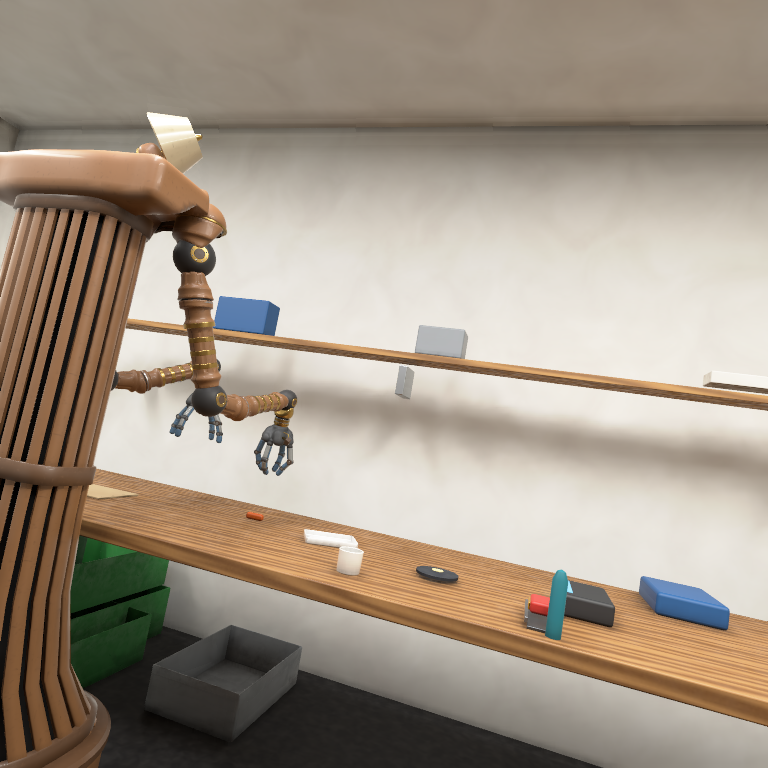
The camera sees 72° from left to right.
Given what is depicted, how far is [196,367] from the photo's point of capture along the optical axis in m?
1.642

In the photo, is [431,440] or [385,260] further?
[385,260]

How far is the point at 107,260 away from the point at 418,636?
2219mm

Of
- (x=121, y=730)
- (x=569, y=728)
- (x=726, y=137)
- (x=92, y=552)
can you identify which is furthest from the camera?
(x=92, y=552)

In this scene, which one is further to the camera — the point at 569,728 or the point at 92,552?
the point at 92,552

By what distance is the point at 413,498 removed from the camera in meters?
2.760

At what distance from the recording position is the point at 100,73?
3111 mm

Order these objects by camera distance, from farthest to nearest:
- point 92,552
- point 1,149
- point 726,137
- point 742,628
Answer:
point 1,149, point 92,552, point 726,137, point 742,628

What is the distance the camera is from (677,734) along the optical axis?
229.4cm

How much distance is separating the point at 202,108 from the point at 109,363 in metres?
2.498

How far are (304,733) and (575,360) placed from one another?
2094 mm

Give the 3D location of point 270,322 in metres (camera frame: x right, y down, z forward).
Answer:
(-0.586, -0.317, 2.717)

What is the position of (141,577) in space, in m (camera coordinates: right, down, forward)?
(-1.276, 1.018, 2.769)

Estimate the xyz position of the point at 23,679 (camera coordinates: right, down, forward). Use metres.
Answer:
(-0.916, 0.751, 1.338)

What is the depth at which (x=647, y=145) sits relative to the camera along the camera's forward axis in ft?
8.916

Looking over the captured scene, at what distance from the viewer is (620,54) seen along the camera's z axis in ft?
7.590

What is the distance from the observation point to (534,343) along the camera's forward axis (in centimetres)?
271.6

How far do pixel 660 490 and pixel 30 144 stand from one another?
4785mm

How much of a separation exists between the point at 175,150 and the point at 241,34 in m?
1.362

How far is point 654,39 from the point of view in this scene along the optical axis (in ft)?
7.238

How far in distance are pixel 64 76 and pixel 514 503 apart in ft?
11.900

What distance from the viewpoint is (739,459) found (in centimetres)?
239.1

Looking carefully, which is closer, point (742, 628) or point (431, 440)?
point (742, 628)
